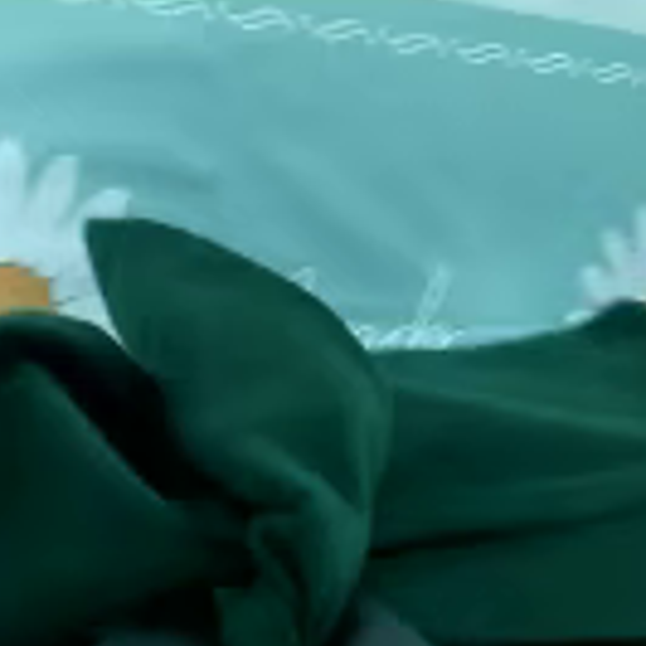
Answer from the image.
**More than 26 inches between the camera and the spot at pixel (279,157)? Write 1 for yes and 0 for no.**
0

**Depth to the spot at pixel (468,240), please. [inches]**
19.8

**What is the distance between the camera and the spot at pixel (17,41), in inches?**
16.1

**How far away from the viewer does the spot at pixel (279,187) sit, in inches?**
18.0

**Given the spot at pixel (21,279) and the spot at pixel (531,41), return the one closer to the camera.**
spot at pixel (21,279)

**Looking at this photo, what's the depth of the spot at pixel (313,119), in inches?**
18.3

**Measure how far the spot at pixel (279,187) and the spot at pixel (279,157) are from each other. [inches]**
0.4

